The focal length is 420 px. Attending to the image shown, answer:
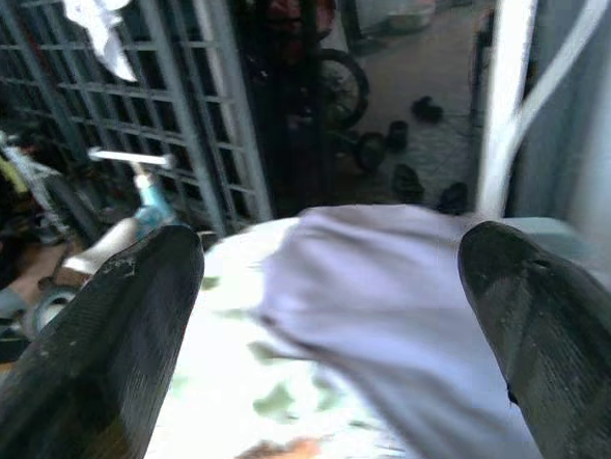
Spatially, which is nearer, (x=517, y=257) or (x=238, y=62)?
(x=517, y=257)

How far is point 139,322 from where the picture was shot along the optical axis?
0.068 meters

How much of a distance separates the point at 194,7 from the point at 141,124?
0.463 meters

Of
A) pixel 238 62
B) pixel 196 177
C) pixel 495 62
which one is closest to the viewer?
pixel 495 62

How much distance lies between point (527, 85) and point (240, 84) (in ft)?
2.089

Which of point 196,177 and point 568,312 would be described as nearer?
point 568,312

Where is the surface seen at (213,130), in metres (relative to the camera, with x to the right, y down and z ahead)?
(-0.255, -0.273, 1.165)

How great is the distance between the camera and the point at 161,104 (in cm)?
121.8

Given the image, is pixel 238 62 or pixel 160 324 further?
pixel 238 62

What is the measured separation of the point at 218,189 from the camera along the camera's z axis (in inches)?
50.05

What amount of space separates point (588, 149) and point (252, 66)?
0.749 meters

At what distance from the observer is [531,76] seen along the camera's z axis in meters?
0.611

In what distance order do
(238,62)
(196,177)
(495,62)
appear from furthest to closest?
(196,177) → (238,62) → (495,62)

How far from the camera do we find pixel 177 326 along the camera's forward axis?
85mm

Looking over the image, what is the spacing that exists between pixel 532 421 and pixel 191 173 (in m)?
1.297

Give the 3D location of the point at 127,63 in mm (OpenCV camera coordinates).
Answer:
(-510, -473, 1202)

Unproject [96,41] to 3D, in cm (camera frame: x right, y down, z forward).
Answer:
(-57.0, -51.5, 114.8)

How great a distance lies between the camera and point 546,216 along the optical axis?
71.1 cm

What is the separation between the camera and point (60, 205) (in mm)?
1350

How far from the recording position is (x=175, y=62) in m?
1.078

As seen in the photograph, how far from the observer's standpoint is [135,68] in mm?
1201
